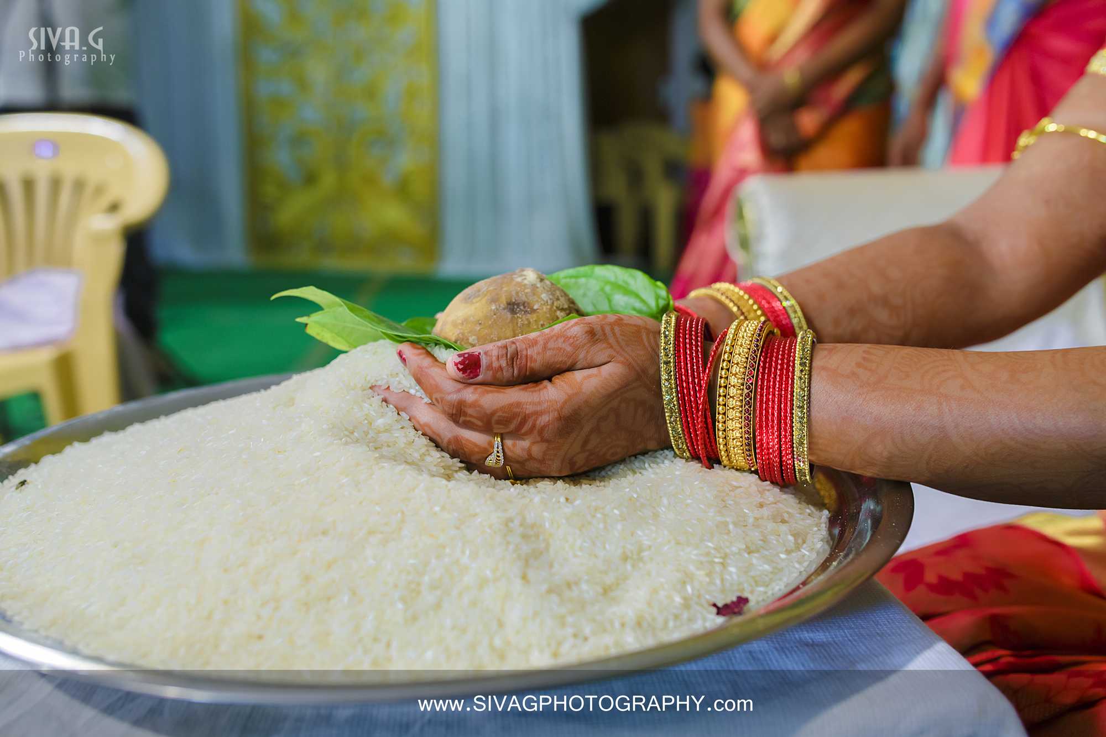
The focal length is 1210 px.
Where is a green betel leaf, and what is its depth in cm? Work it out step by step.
Pixel: (359, 322)
Edges: (271, 298), (461, 349)
Apparent size = sqrt((461 - 271)^2 + (349 - 298)^2) = 197 px
Real size: about 10.0 cm
Depth = focal length * real size / apparent size = 1210 * 10.0 / 197 = 61.4 cm
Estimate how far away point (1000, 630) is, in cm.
59.2
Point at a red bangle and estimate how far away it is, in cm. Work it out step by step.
Pixel: (764, 411)
Edges: (762, 478), (766, 338)
Apparent size = sqrt((766 - 762)^2 + (478 - 338)^2) = 140 px
Real size: about 6.4 cm
Depth = focal length * real size / apparent size = 1210 * 6.4 / 140 = 55.3 cm
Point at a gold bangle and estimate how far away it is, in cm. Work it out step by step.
Pixel: (802, 406)
Edges: (801, 482), (804, 330)
Apparent size = sqrt((804 - 801)^2 + (482 - 330)^2) = 152 px
Real size: about 6.8 cm
Depth = focal length * real size / apparent size = 1210 * 6.8 / 152 = 54.1 cm
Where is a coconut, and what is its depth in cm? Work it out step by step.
Pixel: (504, 309)
Edges: (434, 327), (567, 293)
Apparent size = sqrt((567 - 434)^2 + (327 - 293)^2) = 137 px
Real size: about 6.7 cm
Depth = focal length * real size / apparent size = 1210 * 6.7 / 137 = 59.2 cm
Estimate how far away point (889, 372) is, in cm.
54.3
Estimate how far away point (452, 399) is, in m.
0.538
